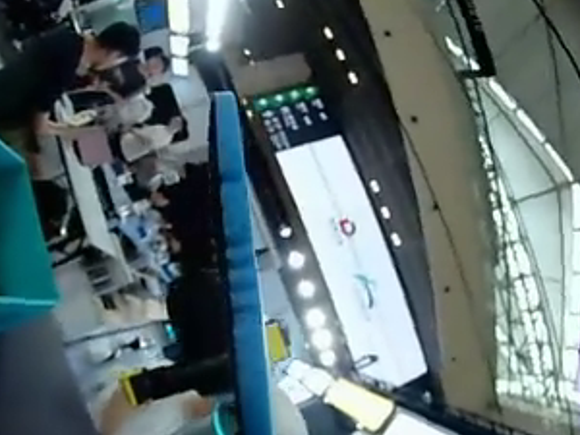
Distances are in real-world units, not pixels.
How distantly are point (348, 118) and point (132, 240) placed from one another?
211.77 inches

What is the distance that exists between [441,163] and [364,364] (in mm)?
3742

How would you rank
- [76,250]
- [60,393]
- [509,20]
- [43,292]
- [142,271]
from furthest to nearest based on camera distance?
1. [509,20]
2. [142,271]
3. [76,250]
4. [60,393]
5. [43,292]

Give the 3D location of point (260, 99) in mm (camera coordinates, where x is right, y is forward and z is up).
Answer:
(-561, 7882, 2357)

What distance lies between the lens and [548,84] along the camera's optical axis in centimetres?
476.7

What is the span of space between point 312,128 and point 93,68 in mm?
6376

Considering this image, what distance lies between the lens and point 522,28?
474.8 cm

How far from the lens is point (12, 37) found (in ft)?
11.922

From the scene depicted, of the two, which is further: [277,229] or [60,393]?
[277,229]

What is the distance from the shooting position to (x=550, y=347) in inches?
201.47

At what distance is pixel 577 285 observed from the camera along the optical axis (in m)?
4.898

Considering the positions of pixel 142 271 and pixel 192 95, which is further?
pixel 192 95

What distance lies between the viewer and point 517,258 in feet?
19.262

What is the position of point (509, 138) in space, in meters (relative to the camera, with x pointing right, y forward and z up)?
(3.449, 5.793, 1.415)

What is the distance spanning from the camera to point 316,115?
7954 mm

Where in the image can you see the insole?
(240, 298)

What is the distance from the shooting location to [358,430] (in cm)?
561.0

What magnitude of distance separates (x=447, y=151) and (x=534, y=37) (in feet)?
8.502
